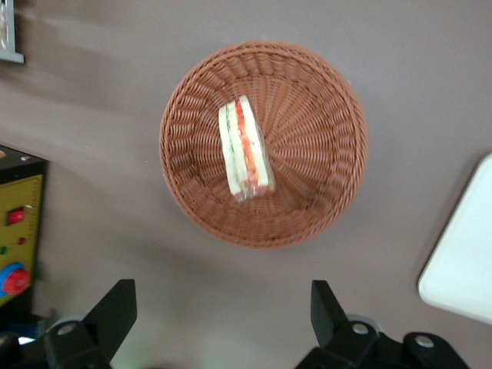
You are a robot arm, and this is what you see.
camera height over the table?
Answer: 47.6 cm
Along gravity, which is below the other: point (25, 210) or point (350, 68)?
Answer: point (350, 68)
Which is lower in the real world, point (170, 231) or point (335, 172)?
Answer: point (170, 231)
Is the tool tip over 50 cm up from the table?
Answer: no
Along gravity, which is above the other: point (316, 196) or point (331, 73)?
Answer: point (331, 73)
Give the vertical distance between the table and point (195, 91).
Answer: 4.1 cm
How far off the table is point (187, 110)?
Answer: 3.3 cm
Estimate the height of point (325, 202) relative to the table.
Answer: 3.5 cm
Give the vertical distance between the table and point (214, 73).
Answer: 3.9 cm
